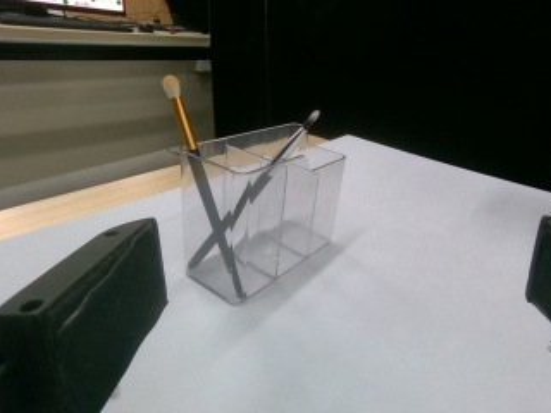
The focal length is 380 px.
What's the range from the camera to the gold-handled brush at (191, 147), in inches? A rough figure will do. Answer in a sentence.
In this image, the depth of the gold-handled brush at (191, 147) is roughly 10 inches.
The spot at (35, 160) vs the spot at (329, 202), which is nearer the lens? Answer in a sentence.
Out of the spot at (35, 160) and the spot at (329, 202), closest to the camera is the spot at (329, 202).
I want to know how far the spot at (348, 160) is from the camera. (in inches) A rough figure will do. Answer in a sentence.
The spot at (348, 160) lies at roughly 22 inches from the camera.
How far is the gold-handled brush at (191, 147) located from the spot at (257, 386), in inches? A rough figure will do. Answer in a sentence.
The distance of the gold-handled brush at (191, 147) from the spot at (257, 386) is about 6 inches.
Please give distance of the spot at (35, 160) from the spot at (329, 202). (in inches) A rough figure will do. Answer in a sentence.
The estimated distance from the spot at (329, 202) to the spot at (35, 160) is 55 inches.
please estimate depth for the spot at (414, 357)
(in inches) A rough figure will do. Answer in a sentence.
The camera sees the spot at (414, 357) at a depth of 9 inches.
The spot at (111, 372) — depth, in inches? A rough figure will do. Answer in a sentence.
Measured from the camera, the spot at (111, 372) is 3 inches away.
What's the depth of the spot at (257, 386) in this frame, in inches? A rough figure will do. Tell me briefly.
The spot at (257, 386) is at a depth of 8 inches.
